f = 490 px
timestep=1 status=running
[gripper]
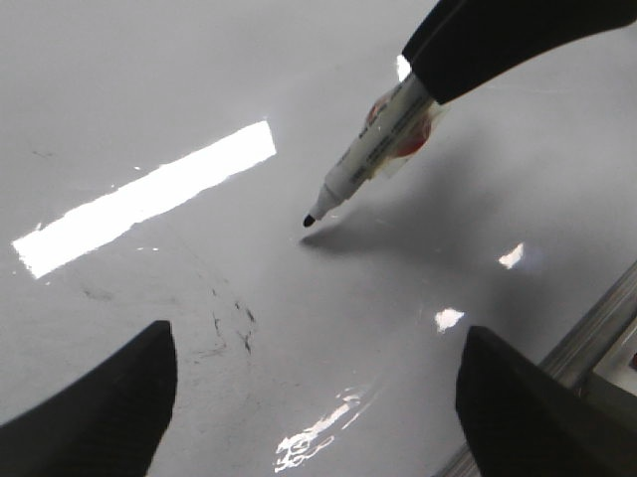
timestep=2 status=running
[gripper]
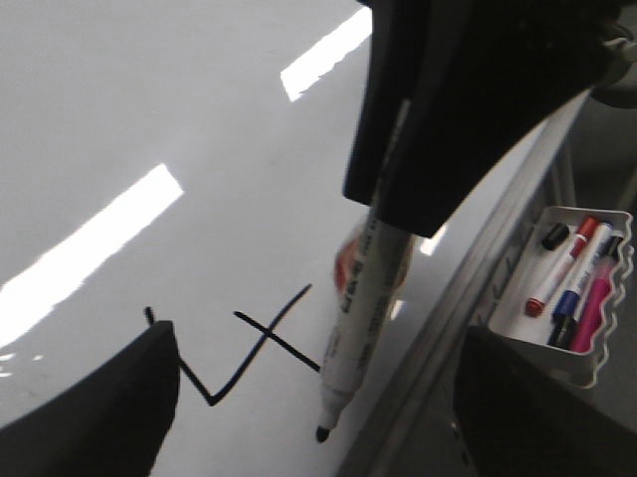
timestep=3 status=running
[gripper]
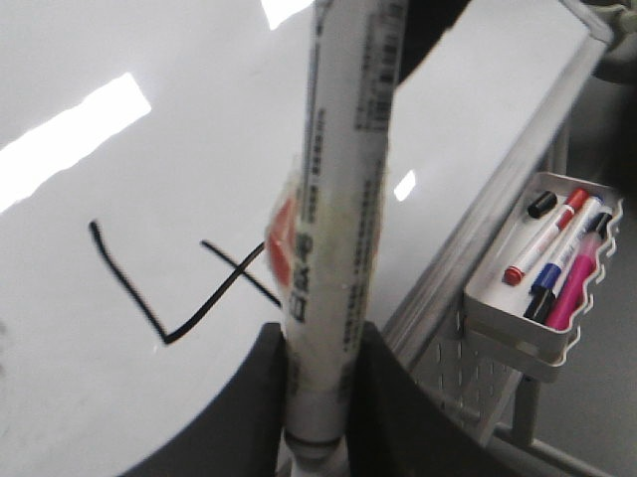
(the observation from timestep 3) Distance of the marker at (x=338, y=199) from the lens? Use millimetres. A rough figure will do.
Close to 84 mm.
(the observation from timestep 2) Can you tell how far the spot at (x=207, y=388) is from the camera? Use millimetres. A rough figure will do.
Maybe 216 mm.
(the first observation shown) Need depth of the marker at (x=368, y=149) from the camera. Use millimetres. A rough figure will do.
210 mm, roughly.
